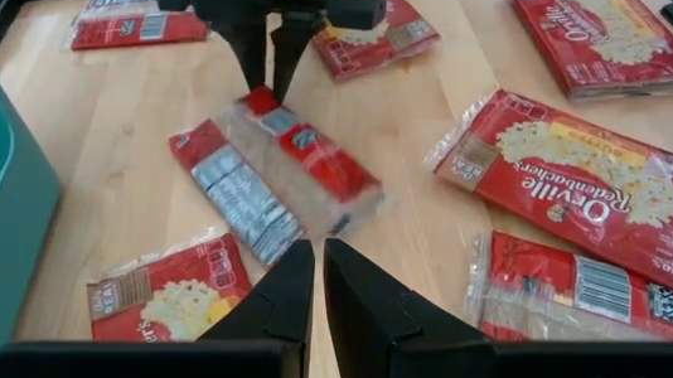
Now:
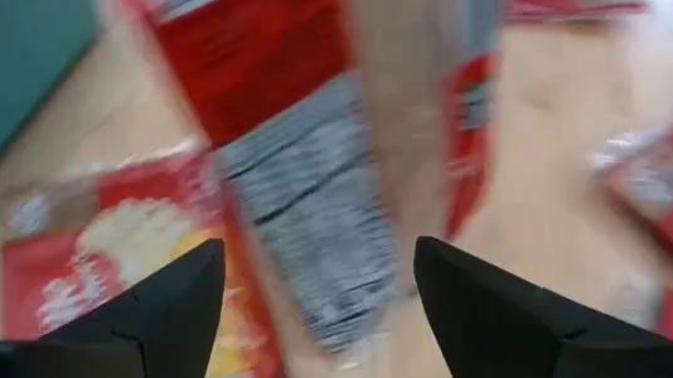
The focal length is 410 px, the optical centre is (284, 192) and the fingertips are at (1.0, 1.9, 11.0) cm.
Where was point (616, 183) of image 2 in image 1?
[446, 172]
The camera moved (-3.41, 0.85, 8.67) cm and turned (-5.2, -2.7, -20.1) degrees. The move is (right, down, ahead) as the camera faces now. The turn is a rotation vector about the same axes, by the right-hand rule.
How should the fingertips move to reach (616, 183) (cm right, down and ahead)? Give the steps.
Same point in image 1: (446, 172)
Lens distortion: small
Corrected for the turn = (446, 172) rotated by (5.2, 2.7, 20.1) degrees = (472, 196)
Disparity in x = 472 - 616 = -144 px
Pixels from centre = 472 - 284 = 188 px
Depth = (focal length * move right - pixels from centre * move ahead) / disparity = (410 * (-3.41) - 188 * 8.67) / (-144) = (-1398.1 - 1629.96) / (-144) = -3028.06 / (-144) = 21.0 cm
Right of the camera ≈ 17.3 cm
Down from the camera ≈ -0.5 cm
From the fingertips = (right, down, depth) - fingertips = (17.3, -0.5, 21.0) - (1.0, 1.9, 11.0) = (16.3, -2.4, 10.0) cm
Between the fingers? no
